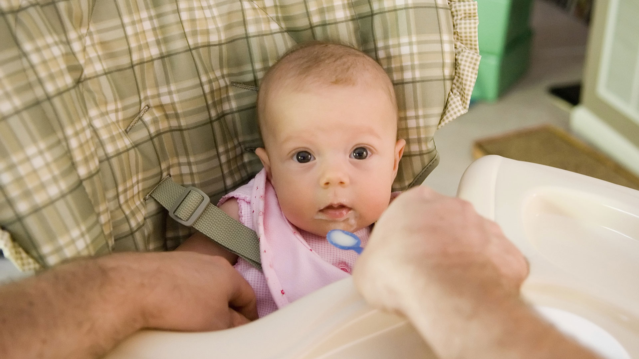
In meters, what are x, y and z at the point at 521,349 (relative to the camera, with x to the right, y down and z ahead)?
(0.15, 0.13, 0.38)

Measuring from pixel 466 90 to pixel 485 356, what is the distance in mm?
598

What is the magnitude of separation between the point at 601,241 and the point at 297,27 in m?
0.56

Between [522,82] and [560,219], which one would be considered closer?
[560,219]

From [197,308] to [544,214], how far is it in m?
0.44

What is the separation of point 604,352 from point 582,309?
0.05 meters

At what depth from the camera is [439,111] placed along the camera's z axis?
896 mm

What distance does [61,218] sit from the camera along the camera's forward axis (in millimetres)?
616

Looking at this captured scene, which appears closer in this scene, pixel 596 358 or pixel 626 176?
pixel 596 358

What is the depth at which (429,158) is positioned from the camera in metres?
0.93

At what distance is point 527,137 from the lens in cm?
204

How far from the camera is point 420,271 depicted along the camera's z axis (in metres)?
0.44

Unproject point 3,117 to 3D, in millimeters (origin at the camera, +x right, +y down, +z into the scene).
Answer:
(-352, -69, 570)

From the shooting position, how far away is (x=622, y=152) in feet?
6.16

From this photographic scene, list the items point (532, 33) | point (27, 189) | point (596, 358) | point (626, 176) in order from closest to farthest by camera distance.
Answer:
point (596, 358) → point (27, 189) → point (626, 176) → point (532, 33)

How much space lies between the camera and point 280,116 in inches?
32.0

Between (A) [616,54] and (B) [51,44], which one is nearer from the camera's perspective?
(B) [51,44]

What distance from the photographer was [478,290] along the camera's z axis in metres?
0.42

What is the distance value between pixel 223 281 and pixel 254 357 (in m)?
0.16

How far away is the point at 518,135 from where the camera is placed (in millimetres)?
2053

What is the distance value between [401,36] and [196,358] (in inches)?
23.7

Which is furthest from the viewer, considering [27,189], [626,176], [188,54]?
[626,176]

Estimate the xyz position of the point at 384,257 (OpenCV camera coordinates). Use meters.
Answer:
(0.06, 0.07, 0.46)
